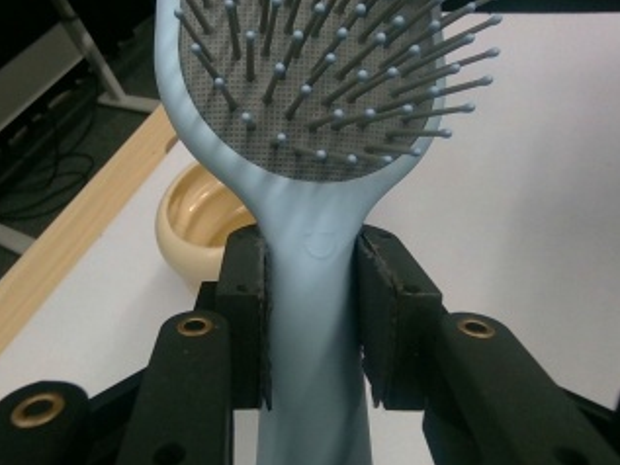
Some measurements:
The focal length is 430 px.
Seen from the camera, which is farther off, point x=558, y=116 or the handle seen at x=311, y=321? point x=558, y=116
Seen from the camera, which is farther off, point x=587, y=360 or point x=568, y=241? point x=568, y=241
Seen from the camera, which is farther off, the bowl seen at x=194, y=217 or point x=327, y=409? the bowl seen at x=194, y=217
Seen from the camera, which is farther off, point x=484, y=403 or point x=341, y=422? point x=341, y=422
Straight-line distance, the handle seen at x=311, y=321 to the bowl seen at x=194, y=217? 206 millimeters
what is distance of point x=435, y=104 to the camera 95 millimeters
